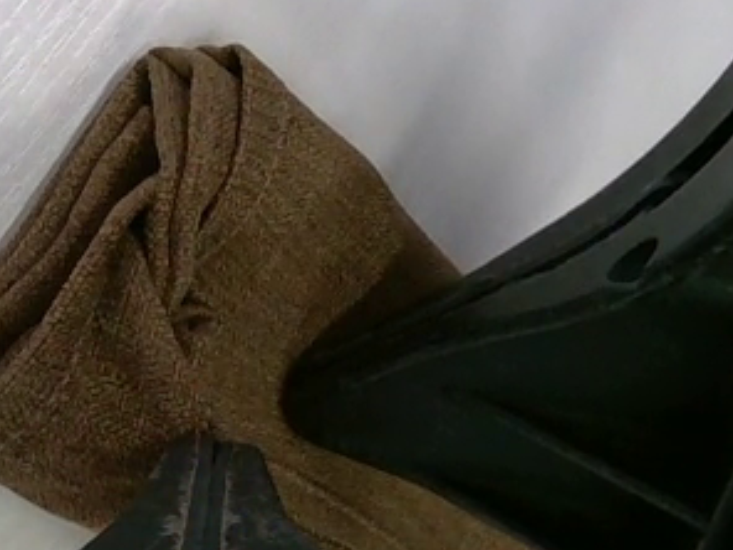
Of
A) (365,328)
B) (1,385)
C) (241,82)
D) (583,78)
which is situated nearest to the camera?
(1,385)

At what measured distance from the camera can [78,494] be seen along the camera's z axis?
0.154 metres

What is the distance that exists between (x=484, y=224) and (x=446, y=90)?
3.4cm

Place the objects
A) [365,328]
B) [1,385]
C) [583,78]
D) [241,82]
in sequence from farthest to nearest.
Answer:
[583,78], [365,328], [241,82], [1,385]

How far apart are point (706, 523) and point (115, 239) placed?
4.03 inches

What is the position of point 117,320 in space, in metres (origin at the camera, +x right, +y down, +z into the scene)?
(-0.040, 0.007, 0.154)

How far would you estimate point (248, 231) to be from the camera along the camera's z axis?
0.174 metres

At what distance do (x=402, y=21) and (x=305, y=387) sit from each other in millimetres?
81

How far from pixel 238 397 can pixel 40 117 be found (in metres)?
0.063

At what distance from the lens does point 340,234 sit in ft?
0.618

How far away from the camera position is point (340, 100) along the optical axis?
203 millimetres

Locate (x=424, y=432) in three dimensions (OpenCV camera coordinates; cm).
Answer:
(1.0, 2.9, 17.7)

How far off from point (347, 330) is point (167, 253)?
4.9 cm

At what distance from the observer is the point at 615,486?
0.544ft

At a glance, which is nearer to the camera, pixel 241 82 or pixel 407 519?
pixel 241 82

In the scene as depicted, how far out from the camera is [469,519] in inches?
8.55

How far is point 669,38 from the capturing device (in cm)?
27.2

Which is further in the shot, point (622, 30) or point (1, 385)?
point (622, 30)

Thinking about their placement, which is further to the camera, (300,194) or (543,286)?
(300,194)

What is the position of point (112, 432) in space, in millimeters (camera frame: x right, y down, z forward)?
(-41, 25, 152)

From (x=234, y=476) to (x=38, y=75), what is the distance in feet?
0.268

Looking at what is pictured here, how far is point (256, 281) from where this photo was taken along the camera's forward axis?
0.589 feet

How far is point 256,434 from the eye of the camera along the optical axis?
187 mm
